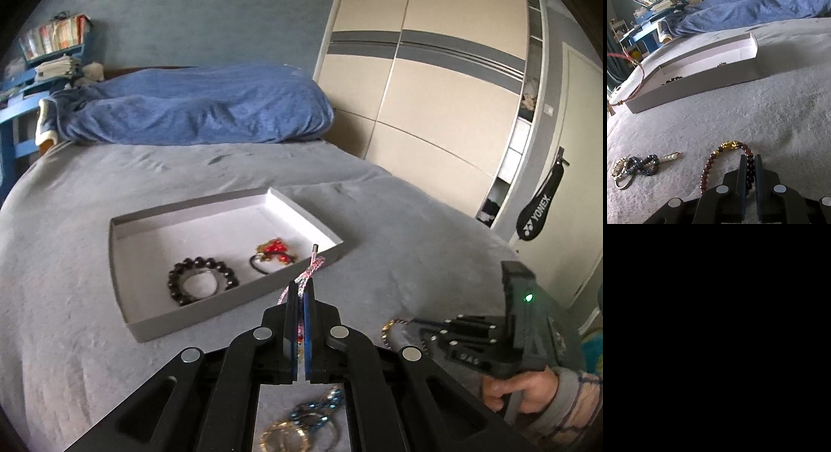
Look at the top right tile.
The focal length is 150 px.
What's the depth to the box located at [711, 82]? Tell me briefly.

It's 0.243 m away.

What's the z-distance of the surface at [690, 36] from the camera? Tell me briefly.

Roughly 1.010 m.

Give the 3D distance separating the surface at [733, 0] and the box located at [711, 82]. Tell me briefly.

Best guess: 1.060 m.

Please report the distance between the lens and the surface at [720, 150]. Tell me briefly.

0.145 m, roughly.

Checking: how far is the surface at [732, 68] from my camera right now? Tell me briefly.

I'd estimate 0.223 m.

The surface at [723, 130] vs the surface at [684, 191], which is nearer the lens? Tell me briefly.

The surface at [684, 191], I think.

